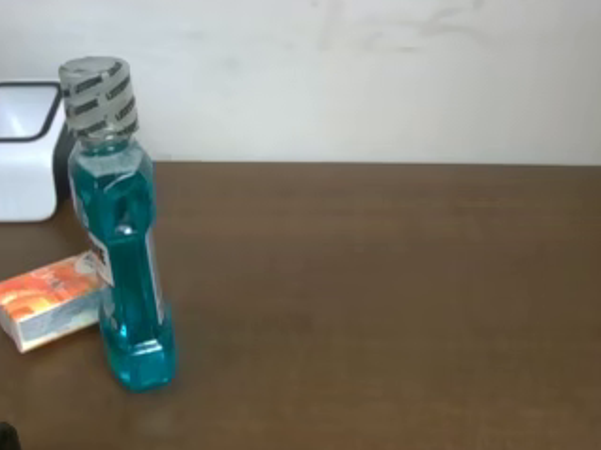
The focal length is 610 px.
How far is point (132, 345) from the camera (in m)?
0.329
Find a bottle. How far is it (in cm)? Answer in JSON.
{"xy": [110, 166], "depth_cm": 27.9}
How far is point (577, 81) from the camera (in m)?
0.585
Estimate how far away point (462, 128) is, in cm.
61.4
